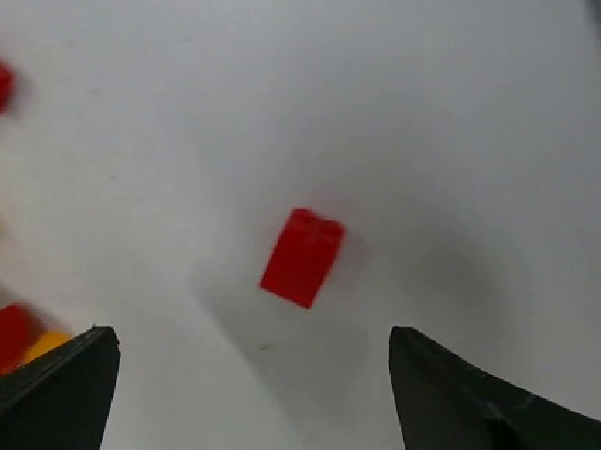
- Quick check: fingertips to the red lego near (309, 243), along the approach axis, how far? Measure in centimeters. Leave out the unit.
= 1.6
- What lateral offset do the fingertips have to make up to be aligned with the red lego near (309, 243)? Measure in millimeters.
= right by 16
